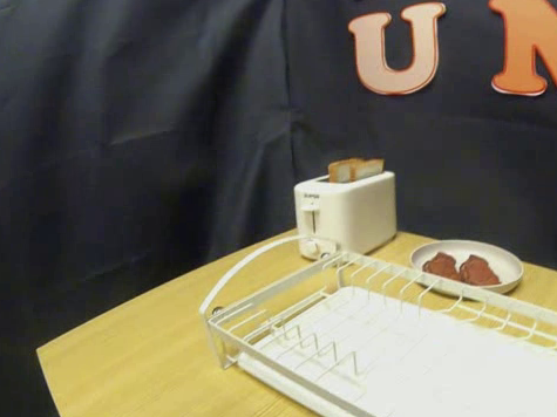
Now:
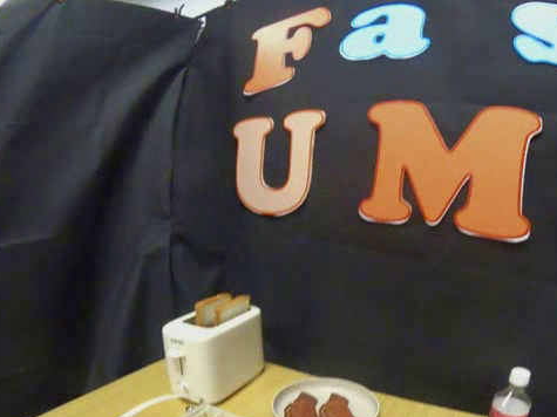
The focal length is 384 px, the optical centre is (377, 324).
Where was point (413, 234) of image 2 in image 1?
[549, 107]
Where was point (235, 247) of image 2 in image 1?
[358, 130]
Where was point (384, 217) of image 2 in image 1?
[518, 89]
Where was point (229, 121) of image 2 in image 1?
[342, 19]
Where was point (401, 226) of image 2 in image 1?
[537, 98]
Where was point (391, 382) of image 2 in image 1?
[528, 253]
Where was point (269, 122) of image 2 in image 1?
[385, 16]
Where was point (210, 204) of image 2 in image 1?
[329, 93]
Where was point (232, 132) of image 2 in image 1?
[348, 28]
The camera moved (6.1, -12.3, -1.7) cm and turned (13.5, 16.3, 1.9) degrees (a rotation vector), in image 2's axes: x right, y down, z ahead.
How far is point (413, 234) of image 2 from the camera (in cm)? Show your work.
Match in image 1: (549, 107)
Lens distortion: too large to triangulate
Depth ≈ 74.8 cm
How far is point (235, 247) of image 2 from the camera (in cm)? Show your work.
Match in image 1: (358, 130)
Lens distortion: too large to triangulate
Depth ≈ 96.7 cm
